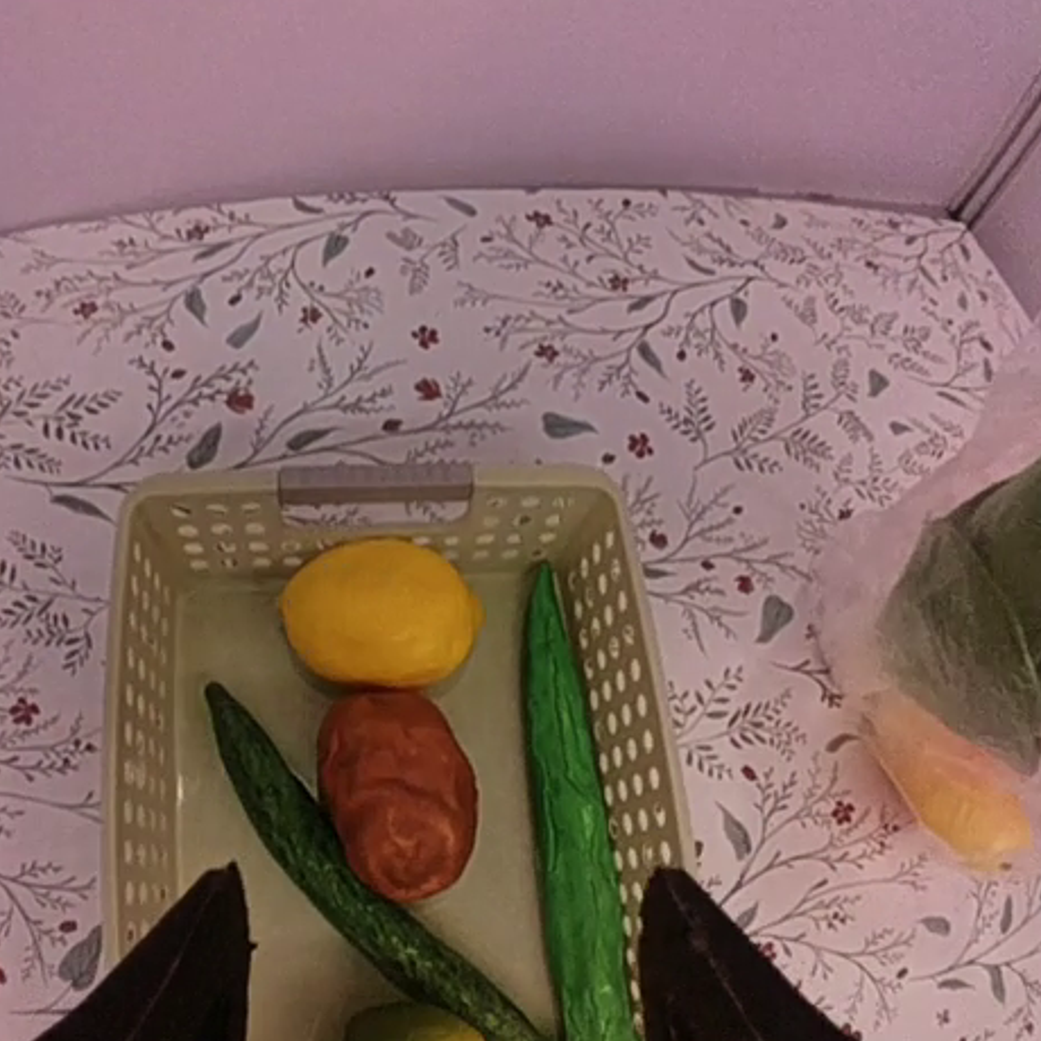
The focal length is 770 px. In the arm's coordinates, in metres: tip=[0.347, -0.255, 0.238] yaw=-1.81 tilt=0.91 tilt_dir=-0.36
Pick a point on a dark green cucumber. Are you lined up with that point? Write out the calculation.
Dark green cucumber: at (578, 883)
Going straight down, the gripper lands at: (363, 881)
Offset right in the picture ≈ 0.091 m
Offset up in the picture ≈ -0.002 m
Picture right, in the arm's axes = (cos(yaw), sin(yaw)) = (cos(-1.81), sin(-1.81)) = (-0.237, -0.972)
Picture up, in the arm's axes = (-sin(yaw), cos(yaw)) = (0.972, -0.237)
Move = offset right × picture right + offset up × picture up = 0.091 × (-0.237, -0.972) + (-0.002) × (0.972, -0.237) = (-0.024, -0.088) m
Goal = tip + move = (0.347, -0.255) + (-0.024, -0.088) = (0.323, -0.343) m
Length of the move = √((-0.024)² + (-0.088)²) = 0.091 m
Lined up (within 0.02 m)? 0.091 ≥ 0.02, so no
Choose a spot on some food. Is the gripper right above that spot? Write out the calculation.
Food: at (383, 612)
Going straight down, the gripper lands at: (363, 881)
Offset right in the picture ≈ 0.005 m
Offset up in the picture ≈ 0.107 m
Picture right, in the arm's axes = (cos(yaw), sin(yaw)) = (cos(-1.81), sin(-1.81)) = (-0.237, -0.972)
Picture up, in the arm's axes = (-sin(yaw), cos(yaw)) = (0.972, -0.237)
Move = offset right × picture right + offset up × picture up = 0.005 × (-0.237, -0.972) + 0.107 × (0.972, -0.237) = (0.103, -0.030) m
Goal = tip + move = (0.347, -0.255) + (0.103, -0.030) = (0.450, -0.285) m
Length of the move = √(0.103² + (-0.030)²) = 0.107 m
Lined up (within 0.02 m)? 0.107 ≥ 0.02, so no
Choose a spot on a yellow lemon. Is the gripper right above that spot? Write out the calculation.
Yellow lemon: at (956, 786)
Going straight down, the gripper lands at: (363, 881)
Offset right in the picture ≈ 0.271 m
Offset up in the picture ≈ 0.021 m
Picture right, in the arm's axes = (cos(yaw), sin(yaw)) = (cos(-1.81), sin(-1.81)) = (-0.237, -0.972)
Picture up, in the arm's axes = (-sin(yaw), cos(yaw)) = (0.972, -0.237)
Move = offset right × picture right + offset up × picture up = 0.271 × (-0.237, -0.972) + 0.021 × (0.972, -0.237) = (-0.044, -0.268) m
Goal = tip + move = (0.347, -0.255) + (-0.044, -0.268) = (0.303, -0.523) m
Length of the move = √((-0.044)² + (-0.268)²) = 0.272 m
Lined up (within 0.02 m)? 0.272 ≥ 0.02, so no
